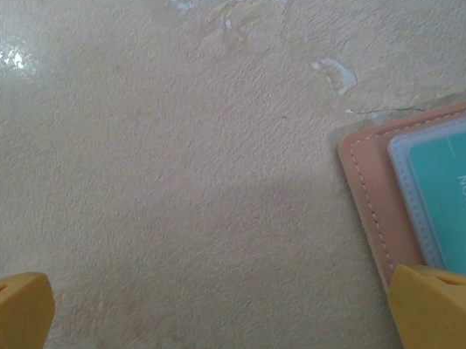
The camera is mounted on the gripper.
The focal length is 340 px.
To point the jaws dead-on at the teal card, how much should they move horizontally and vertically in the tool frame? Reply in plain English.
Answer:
Depth aside, aligning with the teal card needs a move of 6.8 centimeters to the right and 2.8 centimeters up.
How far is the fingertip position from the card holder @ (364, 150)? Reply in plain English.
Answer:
The gap between the jaw tips and the card holder @ (364, 150) is about 6.1 centimeters.
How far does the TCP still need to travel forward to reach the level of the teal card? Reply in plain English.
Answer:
Moving straight along its axis, the tool tip reaches the level of the teal card after 1.7 centimeters.
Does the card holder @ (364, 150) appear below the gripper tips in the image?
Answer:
No.
